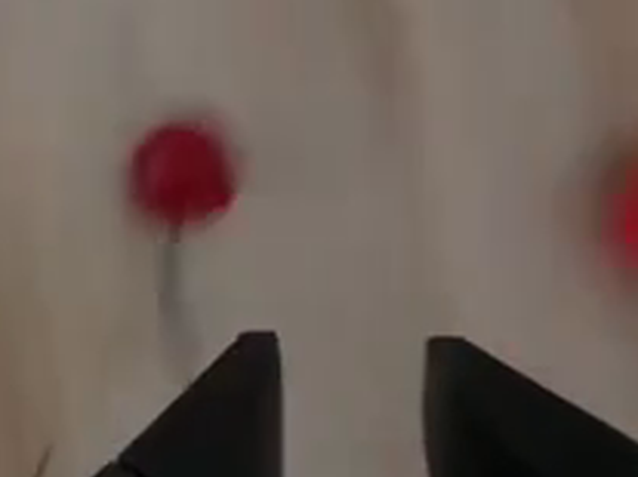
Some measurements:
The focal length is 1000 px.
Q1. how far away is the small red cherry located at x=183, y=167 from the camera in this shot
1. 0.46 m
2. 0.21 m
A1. 2

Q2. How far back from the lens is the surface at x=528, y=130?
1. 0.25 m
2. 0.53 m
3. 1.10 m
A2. 1

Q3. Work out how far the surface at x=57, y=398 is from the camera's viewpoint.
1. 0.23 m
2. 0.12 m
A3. 1

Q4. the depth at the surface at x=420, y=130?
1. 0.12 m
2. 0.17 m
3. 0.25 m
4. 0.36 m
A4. 3

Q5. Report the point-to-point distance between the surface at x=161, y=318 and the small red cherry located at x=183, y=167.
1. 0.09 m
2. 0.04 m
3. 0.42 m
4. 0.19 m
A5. 2

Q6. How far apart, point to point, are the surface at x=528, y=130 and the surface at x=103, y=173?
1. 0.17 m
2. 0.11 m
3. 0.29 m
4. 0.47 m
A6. 2

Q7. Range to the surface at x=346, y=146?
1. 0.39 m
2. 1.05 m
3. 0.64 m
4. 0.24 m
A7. 4

